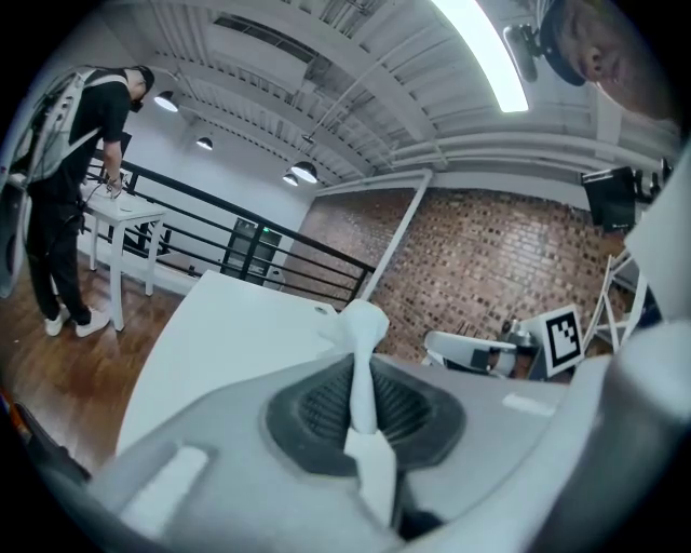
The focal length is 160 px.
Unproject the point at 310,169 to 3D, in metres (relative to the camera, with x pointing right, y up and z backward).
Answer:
(-0.682, 1.723, -2.342)

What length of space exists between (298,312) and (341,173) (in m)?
4.717

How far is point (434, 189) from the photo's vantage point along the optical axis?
6.039ft

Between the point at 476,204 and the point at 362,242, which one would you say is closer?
the point at 476,204

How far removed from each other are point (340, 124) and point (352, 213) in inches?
66.37

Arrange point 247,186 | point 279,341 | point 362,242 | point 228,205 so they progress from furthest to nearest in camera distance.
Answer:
1. point 247,186
2. point 362,242
3. point 228,205
4. point 279,341

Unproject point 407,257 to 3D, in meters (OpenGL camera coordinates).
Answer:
(0.671, 0.205, -1.910)

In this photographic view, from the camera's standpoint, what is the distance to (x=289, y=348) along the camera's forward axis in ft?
1.362

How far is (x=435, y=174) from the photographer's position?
6.169ft

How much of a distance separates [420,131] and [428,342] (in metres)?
2.166

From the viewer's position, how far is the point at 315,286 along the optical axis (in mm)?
3422

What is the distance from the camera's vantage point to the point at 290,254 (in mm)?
1631

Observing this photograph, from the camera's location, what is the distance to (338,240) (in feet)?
11.013

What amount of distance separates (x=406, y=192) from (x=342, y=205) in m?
1.888

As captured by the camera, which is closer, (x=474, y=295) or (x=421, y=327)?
(x=474, y=295)

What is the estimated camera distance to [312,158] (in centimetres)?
394.7

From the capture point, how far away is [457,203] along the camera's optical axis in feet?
5.137

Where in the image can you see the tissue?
(365,321)
